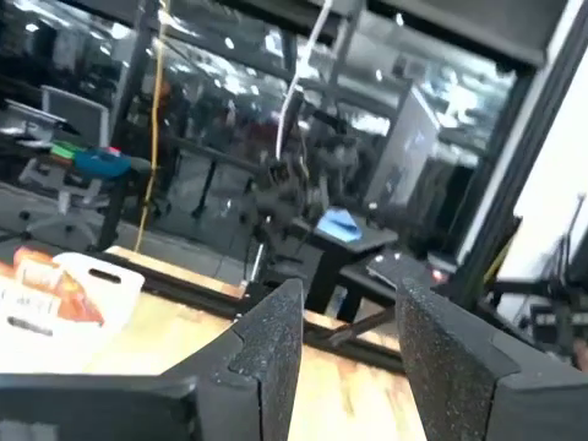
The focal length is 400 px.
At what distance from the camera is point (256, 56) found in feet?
11.213

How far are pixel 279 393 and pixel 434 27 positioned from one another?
3.770m

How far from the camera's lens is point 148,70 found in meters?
3.353

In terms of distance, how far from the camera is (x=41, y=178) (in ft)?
9.011

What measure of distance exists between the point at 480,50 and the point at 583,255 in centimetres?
186.7

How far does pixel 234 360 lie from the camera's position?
63 mm

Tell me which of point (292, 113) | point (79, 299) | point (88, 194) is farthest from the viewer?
point (88, 194)

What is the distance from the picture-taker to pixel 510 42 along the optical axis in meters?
3.226

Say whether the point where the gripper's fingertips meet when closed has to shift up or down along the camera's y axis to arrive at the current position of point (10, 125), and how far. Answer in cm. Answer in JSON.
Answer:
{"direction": "up", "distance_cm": 49.0}

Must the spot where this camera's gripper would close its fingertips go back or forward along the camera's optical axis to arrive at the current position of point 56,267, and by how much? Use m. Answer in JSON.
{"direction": "forward", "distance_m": 0.427}

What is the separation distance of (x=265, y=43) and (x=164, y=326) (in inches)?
124.90

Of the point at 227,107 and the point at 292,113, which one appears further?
the point at 227,107

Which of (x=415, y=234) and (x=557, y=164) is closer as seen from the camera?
(x=557, y=164)

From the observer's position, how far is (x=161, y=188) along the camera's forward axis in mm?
3596

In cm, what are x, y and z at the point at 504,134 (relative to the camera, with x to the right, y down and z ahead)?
(190.5, -78.1, 350.3)

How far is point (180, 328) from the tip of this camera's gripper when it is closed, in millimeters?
681

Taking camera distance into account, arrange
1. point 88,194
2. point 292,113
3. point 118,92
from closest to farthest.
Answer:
point 292,113 < point 88,194 < point 118,92

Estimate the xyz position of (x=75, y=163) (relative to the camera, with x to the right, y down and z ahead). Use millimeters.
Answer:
(-1033, -268, 1914)

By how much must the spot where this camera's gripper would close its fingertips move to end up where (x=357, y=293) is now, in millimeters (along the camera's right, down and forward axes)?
(174, 197, 1065)

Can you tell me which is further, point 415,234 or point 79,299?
point 415,234

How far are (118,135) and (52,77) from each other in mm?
646

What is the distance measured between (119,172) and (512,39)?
3222 millimetres

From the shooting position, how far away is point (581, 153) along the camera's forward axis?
2838 millimetres

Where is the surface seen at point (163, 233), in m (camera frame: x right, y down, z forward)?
(-1.189, 0.120, 3.680)

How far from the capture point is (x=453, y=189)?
360.0 cm

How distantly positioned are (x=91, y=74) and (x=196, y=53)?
860 mm

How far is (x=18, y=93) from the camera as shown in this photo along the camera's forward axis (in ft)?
10.692
